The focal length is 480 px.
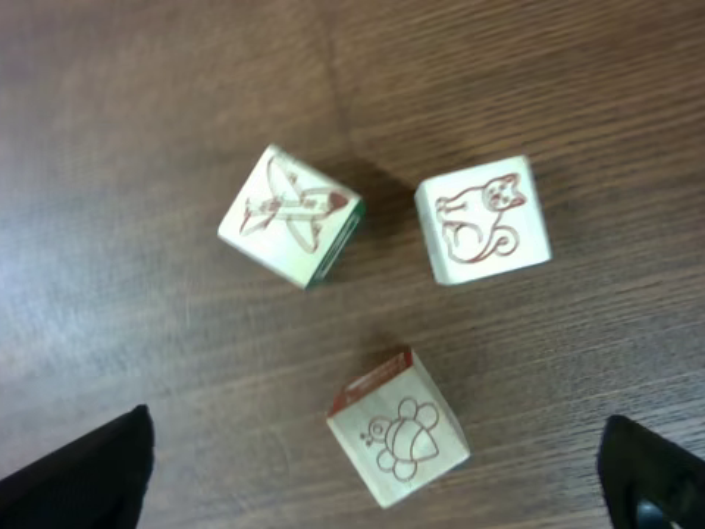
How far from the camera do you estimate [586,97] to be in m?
0.158

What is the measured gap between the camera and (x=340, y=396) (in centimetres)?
15.5

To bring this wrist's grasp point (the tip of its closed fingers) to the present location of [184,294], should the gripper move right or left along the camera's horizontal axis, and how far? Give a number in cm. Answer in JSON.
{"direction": "left", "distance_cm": 6.3}

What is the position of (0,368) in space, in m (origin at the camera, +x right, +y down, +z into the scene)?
(-0.124, 0.037, 0.174)

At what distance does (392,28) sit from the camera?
16.3 centimetres

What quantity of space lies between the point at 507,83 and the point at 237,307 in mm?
121

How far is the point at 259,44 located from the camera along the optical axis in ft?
0.547

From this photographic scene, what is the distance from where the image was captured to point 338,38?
0.165 m

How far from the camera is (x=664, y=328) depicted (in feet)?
0.510

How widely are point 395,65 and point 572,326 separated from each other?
0.354 ft

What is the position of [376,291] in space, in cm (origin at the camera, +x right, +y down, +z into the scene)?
(0.9, 0.9, 16.3)

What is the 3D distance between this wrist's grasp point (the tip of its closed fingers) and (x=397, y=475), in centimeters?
4.4

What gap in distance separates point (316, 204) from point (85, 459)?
0.266 feet

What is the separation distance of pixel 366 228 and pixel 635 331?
0.098 metres

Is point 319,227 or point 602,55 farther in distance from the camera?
point 602,55

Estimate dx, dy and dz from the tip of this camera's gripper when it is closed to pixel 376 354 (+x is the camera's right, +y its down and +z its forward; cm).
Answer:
(0.4, -0.4, 6.8)

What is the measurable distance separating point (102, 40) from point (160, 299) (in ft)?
0.308

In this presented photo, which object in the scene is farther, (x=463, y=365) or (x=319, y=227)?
(x=463, y=365)

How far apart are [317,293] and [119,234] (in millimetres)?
73

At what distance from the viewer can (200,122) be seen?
0.552 ft

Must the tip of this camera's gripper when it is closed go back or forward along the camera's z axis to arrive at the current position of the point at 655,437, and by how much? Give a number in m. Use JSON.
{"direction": "back", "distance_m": 0.017}

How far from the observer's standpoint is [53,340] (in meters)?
0.172

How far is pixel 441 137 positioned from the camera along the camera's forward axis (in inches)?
6.36

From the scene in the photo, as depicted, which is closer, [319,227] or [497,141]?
[319,227]

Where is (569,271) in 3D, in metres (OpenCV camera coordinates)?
(0.074, 0.002, 0.158)
